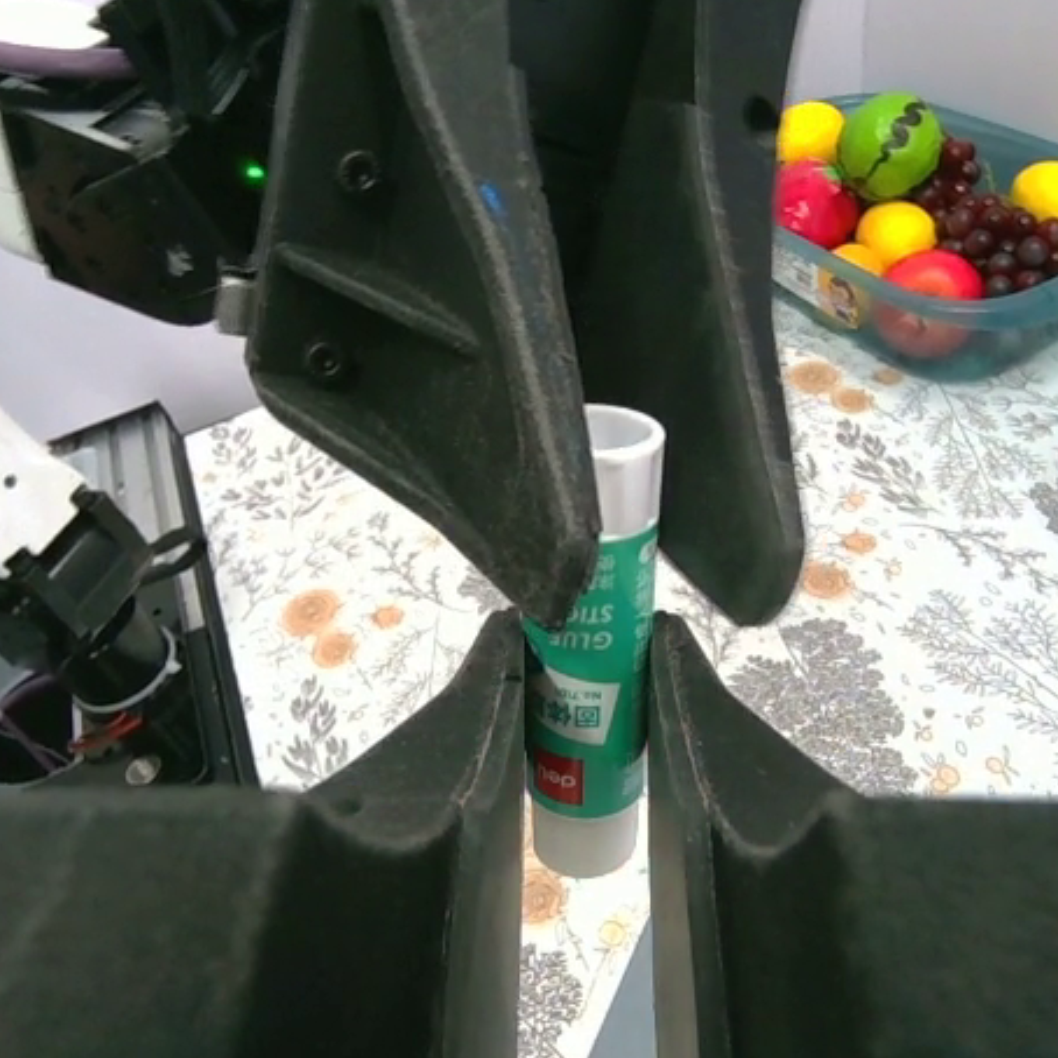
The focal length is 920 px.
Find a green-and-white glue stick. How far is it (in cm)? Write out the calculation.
Location: (586, 697)
Edges: (526, 637), (647, 645)
Size in the image = √((647 - 526)² + (645 - 637)²) = 121 px
True size ≈ 1.7 cm
Depth = focal length × true size / size in the image = 920 × 1.7 / 121 = 12.9 cm
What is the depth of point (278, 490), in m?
0.699
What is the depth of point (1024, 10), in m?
0.719
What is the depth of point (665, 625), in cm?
13.0
